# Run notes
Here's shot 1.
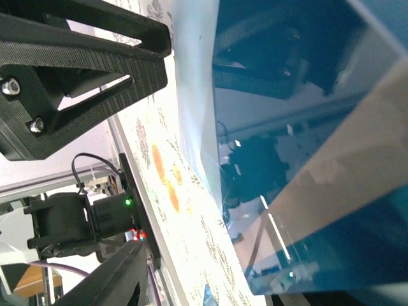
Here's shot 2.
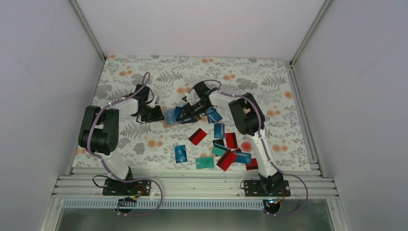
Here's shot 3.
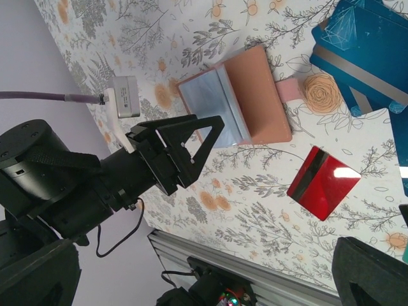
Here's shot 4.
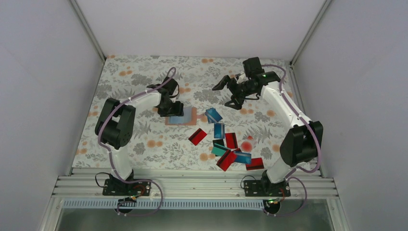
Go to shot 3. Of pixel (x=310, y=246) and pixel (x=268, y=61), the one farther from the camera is pixel (x=310, y=246).
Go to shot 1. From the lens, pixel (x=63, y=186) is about 29.4 inches away.
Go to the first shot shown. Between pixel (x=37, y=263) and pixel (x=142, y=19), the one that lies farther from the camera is pixel (x=37, y=263).
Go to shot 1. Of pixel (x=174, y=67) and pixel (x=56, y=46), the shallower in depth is pixel (x=56, y=46).
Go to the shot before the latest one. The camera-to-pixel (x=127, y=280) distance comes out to 30.9 inches.
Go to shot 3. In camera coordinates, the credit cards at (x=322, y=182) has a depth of 11.7 inches.
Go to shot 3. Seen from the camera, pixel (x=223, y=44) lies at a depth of 12.1 inches.
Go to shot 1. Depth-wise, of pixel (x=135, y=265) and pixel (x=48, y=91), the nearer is pixel (x=135, y=265).
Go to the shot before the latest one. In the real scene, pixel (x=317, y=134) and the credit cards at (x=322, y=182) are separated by 2.2 inches, point to point.
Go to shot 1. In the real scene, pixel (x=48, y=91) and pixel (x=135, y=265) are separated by 4.1 inches, point to point.
